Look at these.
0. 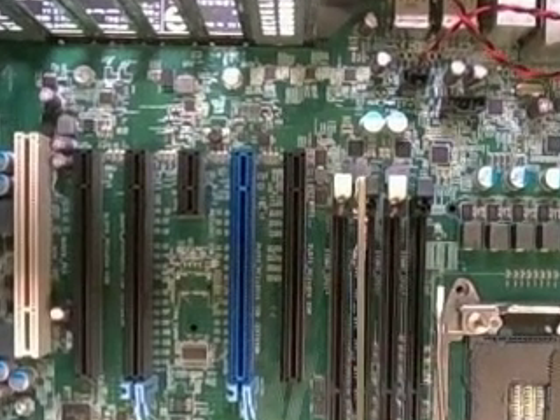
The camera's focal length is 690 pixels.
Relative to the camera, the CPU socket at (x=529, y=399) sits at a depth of 0.27 metres.
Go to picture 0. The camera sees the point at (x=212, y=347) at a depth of 0.27 metres.
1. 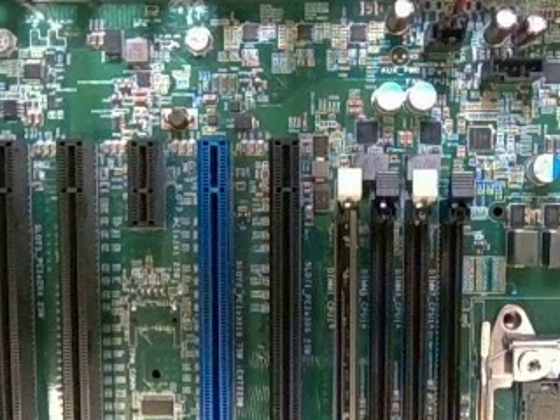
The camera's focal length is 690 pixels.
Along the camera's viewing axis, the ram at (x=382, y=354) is 0.20 metres out.
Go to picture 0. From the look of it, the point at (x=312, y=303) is 0.27 metres from the camera.
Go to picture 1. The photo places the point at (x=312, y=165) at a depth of 0.20 metres.
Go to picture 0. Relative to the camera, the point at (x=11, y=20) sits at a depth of 0.26 metres.
